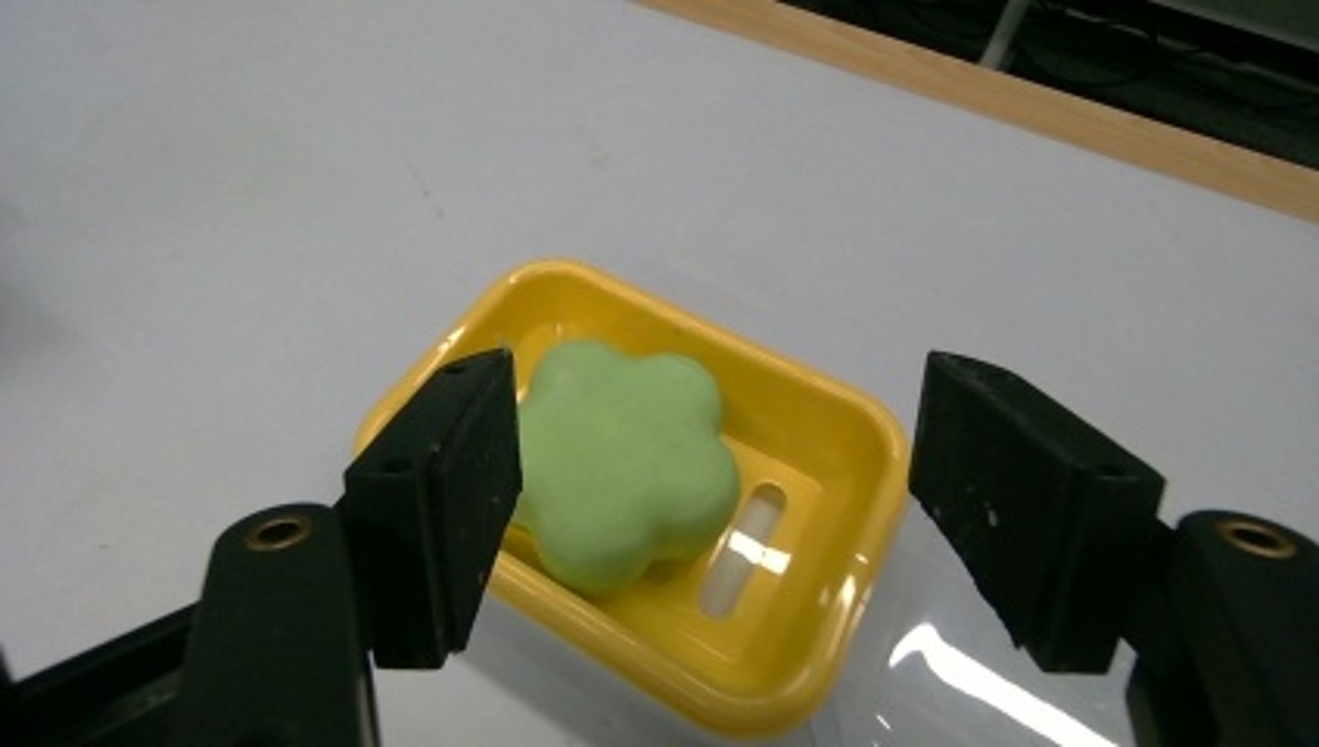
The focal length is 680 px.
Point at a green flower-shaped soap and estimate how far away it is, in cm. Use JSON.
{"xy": [629, 471], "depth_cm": 15.7}
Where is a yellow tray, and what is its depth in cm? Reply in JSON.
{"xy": [738, 667], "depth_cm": 16.9}
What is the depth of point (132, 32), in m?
0.335
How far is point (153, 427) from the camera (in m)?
0.213
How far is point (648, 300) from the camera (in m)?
0.200
